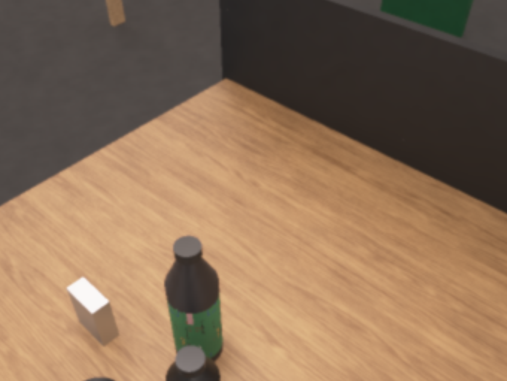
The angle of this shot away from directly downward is 49°.
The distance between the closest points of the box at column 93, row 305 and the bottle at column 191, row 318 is 7.6 centimetres.
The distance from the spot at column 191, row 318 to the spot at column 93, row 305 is 13.4 centimetres.
